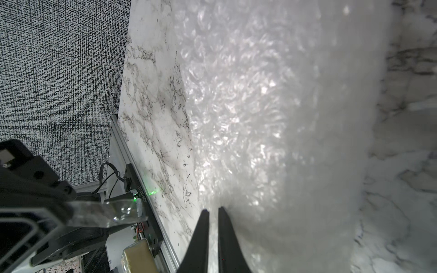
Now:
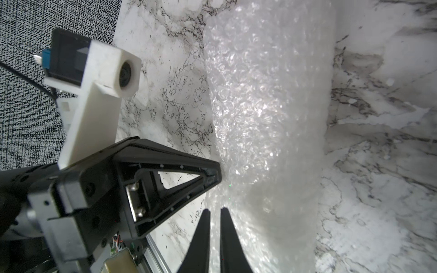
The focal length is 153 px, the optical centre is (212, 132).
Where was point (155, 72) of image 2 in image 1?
[162, 59]
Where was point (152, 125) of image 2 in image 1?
[162, 118]
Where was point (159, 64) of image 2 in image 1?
[166, 49]
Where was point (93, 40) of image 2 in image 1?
moved
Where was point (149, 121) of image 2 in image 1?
[160, 114]
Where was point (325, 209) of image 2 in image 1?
[378, 242]
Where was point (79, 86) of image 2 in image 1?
moved
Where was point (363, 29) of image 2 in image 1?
out of view
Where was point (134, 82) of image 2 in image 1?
moved
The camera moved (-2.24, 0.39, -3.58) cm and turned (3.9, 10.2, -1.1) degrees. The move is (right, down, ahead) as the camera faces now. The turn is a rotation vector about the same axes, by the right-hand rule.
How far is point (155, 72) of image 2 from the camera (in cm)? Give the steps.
Same point in image 1: (162, 59)
Lens distortion: small, but non-square pixels can throw off triangulation
Depth by eye: about 29.3 cm
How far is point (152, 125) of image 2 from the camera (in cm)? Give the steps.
Same point in image 1: (162, 118)
Lens distortion: small
With the camera's turn undone = (162, 118) rotated by (-3.9, -10.2, 1.1) degrees = (130, 126)
Disparity in x = 130 - 152 = -22 px
Pixels from centre = 130 - 212 = -82 px
Depth = (focal length * move right - pixels from centre * move ahead) / disparity = (153 * (-2.24) - (-82) * (-3.58)) / (-22) = (-342.72 - 293.56) / (-22) = -636.28 / (-22) = 28.9 cm
